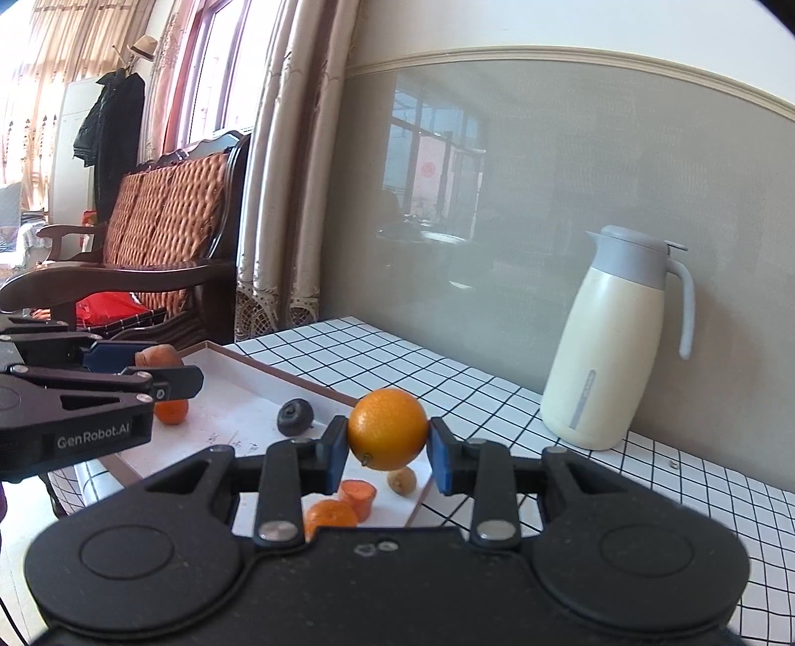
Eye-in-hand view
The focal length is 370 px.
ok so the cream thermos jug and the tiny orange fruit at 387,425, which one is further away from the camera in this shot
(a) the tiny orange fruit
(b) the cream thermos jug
(b)
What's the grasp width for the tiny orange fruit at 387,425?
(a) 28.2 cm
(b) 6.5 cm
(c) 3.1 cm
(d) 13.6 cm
(c)
